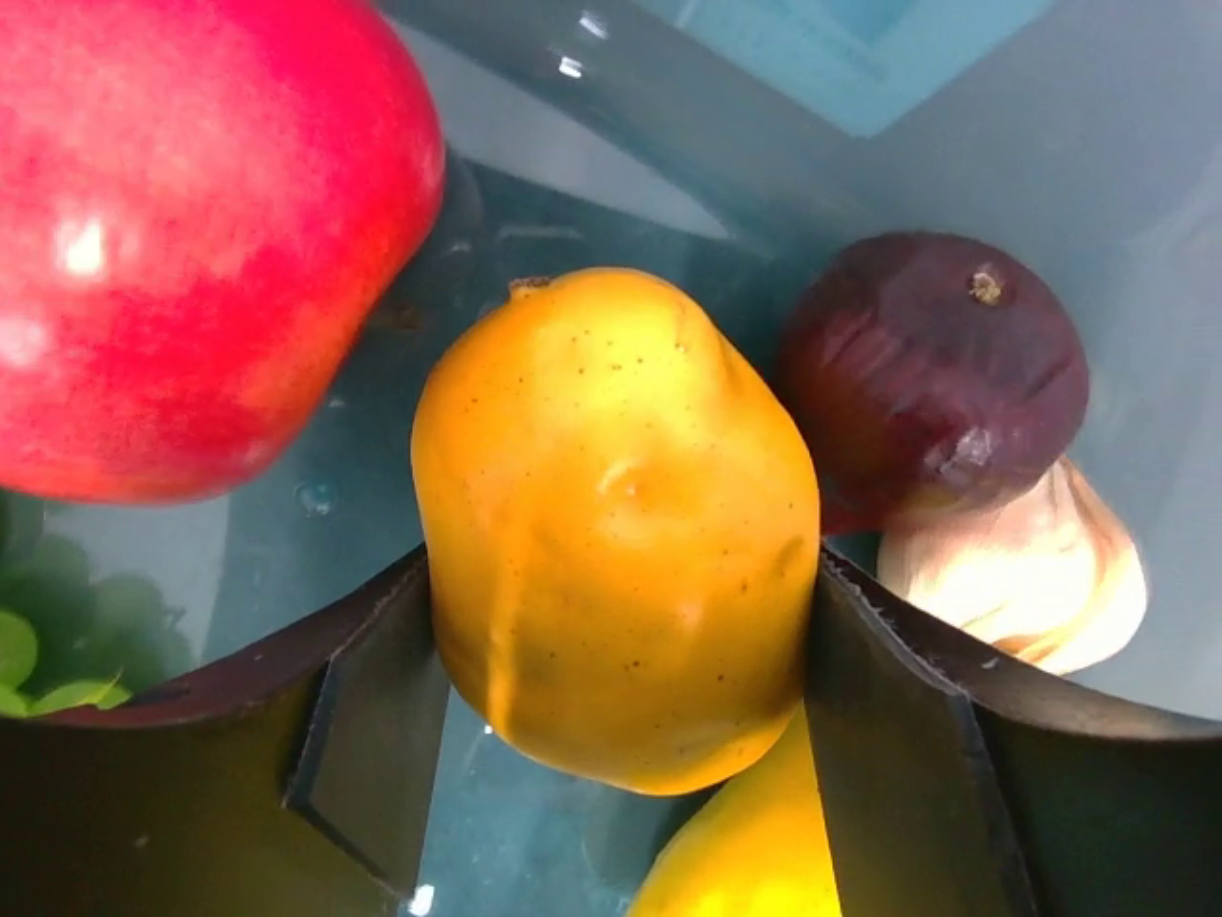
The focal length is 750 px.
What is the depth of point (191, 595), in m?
0.16
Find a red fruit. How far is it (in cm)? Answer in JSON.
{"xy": [172, 232], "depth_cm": 7.6}
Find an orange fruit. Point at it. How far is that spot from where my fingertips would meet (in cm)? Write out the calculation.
Where the fingertips would meet: at (625, 556), depth: about 14.9 cm
Orange fruit: at (611, 516), depth: about 9.6 cm
Ahead = object depth - fingertip depth = 9.6 - 14.9 = -5.3 cm
Right of the fingertips: about -0.2 cm
Down from the fingertips: about -1.2 cm
Total distance = sqrt(ahead^2 + right^2 + down^2) = sqrt((-5.3)^2 + (-0.2)^2 + (-1.2)^2) = 5.4 cm
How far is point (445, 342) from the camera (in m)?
0.15
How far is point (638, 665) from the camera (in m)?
0.10
